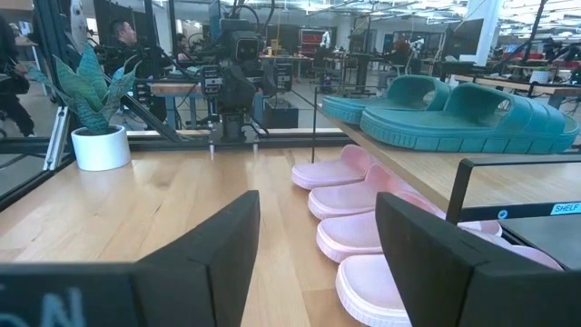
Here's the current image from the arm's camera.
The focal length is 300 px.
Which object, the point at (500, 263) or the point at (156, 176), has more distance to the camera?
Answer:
the point at (156, 176)
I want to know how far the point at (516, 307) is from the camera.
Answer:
48mm
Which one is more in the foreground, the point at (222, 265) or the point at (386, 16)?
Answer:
the point at (222, 265)
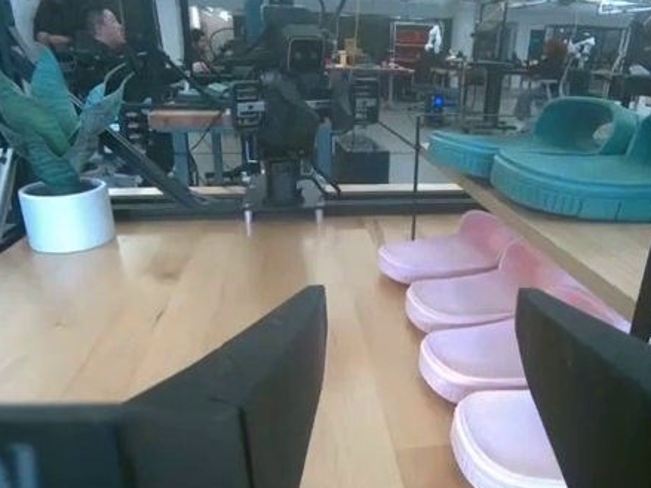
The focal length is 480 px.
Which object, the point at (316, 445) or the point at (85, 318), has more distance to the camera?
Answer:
the point at (85, 318)
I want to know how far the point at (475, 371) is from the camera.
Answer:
355mm
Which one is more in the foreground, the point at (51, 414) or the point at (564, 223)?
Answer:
the point at (51, 414)
